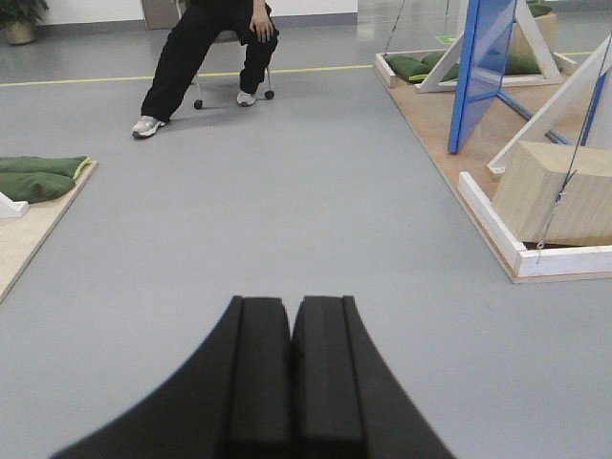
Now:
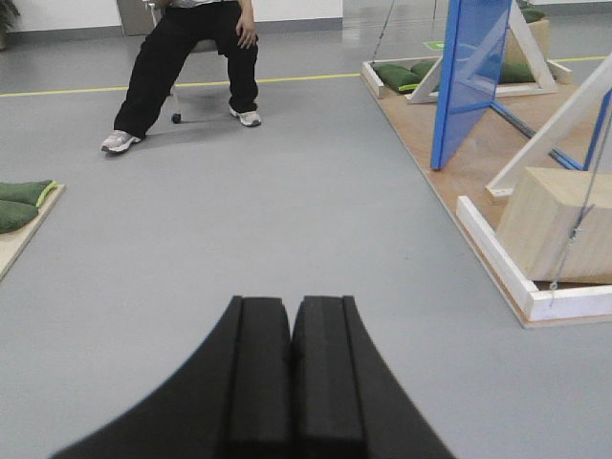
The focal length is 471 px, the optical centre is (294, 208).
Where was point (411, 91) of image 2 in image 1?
[421, 81]
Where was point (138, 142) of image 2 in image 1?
[163, 125]
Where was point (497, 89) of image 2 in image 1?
[504, 79]
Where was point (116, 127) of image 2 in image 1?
[143, 112]
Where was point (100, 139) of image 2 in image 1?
[129, 123]
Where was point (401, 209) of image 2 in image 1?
[406, 185]
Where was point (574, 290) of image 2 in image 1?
[559, 249]
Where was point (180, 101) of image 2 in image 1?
[202, 89]
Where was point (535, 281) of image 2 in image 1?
[525, 242]
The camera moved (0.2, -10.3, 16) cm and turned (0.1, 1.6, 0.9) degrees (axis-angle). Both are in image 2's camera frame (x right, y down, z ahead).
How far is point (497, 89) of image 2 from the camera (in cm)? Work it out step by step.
Match in image 1: (504, 79)
Lens distortion: small
Corrected for the turn = (504, 79) rotated by (-0.1, -1.6, -0.9) degrees = (486, 78)
Disparity in x = 486 - 497 = -11 px
Pixels from centre = 486 - 294 = 192 px
Depth = (focal length * move right - pixels from centre * move ahead) / disparity = (471 * 0.2 - 192 * 16) / (-11) = (94.2 - 3072) / (-11) = -2977.8 / (-11) = 270.7 cm
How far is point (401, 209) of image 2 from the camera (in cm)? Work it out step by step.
Match in image 1: (406, 185)
Lens distortion: small
Corrected for the turn = (406, 185) rotated by (-0.1, -1.6, -0.9) degrees = (392, 184)
Disparity in y = 184 - 209 = -25 px
Pixels from centre = 184 - 208 = -24 px
Depth = (focal length * move down - pixels from centre * move ahead) / disparity = (471 * (-10.3) - (-24) * 16) / (-25) = (-4851.3 - (-384)) / (-25) = -4467.3 / (-25) = 178.7 cm
